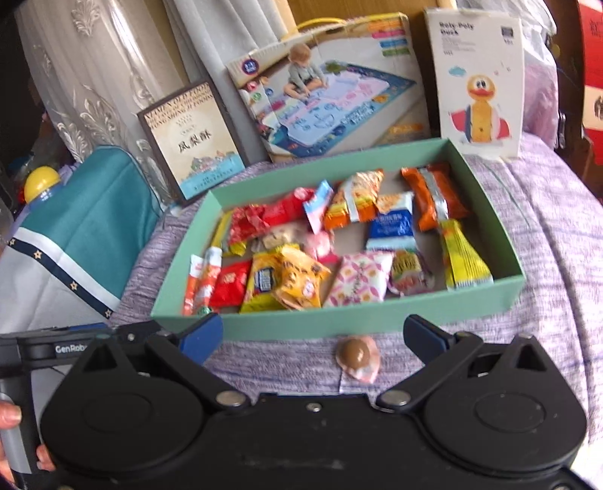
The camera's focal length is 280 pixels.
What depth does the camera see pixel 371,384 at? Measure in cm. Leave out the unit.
22.0
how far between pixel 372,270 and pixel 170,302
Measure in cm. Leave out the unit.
24.5
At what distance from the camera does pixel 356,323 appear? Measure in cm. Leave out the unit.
23.5
